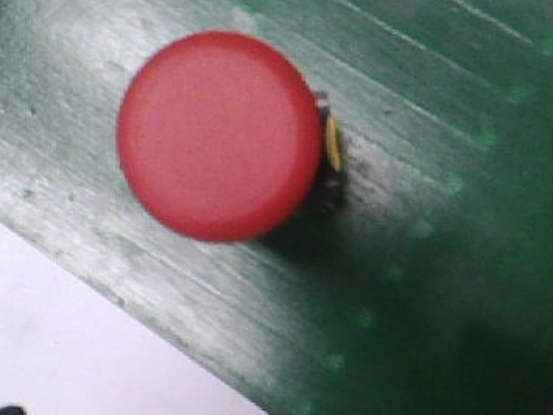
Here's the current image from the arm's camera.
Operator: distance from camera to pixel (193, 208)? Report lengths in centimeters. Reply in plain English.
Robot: 12.2 centimetres or so.
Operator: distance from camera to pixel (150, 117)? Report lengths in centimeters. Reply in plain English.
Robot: 12.4 centimetres or so.
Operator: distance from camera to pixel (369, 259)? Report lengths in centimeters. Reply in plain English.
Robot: 20.2 centimetres or so.
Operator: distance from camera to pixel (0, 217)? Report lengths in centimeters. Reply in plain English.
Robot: 21.5 centimetres or so.
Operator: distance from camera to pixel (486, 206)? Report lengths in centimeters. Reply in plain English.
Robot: 19.9 centimetres or so.
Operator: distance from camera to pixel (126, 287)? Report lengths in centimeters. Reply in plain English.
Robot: 21.0 centimetres or so.
